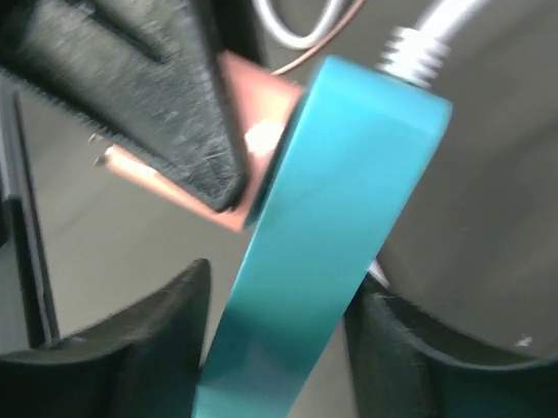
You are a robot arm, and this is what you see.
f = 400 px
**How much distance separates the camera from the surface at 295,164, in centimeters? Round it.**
Around 9 cm

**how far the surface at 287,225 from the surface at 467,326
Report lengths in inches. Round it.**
Around 5 in

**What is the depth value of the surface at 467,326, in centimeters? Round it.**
Around 18 cm

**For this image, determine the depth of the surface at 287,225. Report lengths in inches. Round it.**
Around 4 in

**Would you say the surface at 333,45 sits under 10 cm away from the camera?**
No

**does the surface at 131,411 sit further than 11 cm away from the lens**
No

